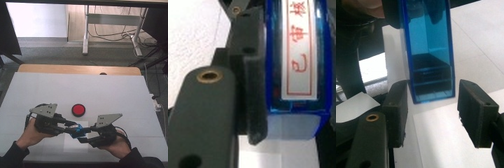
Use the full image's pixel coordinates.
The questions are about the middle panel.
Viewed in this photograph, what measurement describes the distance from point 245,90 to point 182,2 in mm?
344

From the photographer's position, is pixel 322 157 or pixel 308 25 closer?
pixel 308 25

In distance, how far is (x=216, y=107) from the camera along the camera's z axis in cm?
6.9

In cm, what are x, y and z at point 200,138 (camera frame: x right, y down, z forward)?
(-1.0, 1.1, 6.0)

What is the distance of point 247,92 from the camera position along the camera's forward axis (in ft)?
0.28

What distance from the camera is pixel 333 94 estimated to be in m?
0.10

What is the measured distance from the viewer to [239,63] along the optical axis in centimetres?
8.3

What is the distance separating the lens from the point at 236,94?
0.251ft

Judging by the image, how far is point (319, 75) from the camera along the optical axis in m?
0.09

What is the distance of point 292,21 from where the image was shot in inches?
3.55

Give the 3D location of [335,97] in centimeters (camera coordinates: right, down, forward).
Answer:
(2.7, 0.4, 9.5)

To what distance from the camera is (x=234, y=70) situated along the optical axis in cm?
8.5

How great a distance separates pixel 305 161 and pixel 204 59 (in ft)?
0.51

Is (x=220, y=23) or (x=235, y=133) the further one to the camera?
(x=220, y=23)

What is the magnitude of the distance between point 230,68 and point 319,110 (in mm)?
31

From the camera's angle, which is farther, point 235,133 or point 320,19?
point 320,19

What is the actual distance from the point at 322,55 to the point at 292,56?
10mm
